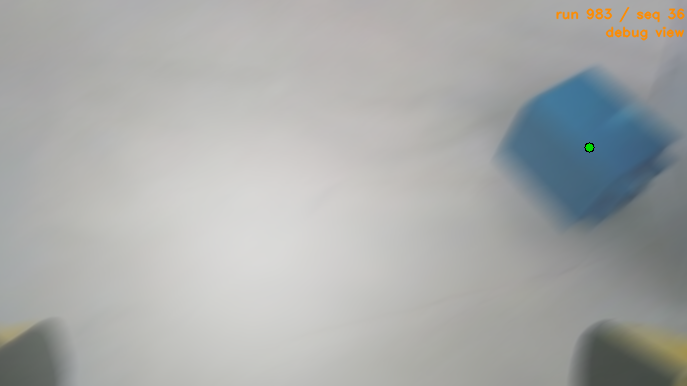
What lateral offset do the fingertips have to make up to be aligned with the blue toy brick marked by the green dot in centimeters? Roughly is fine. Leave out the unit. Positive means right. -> 9
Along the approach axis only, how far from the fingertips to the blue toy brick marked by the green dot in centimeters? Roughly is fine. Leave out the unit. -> 9
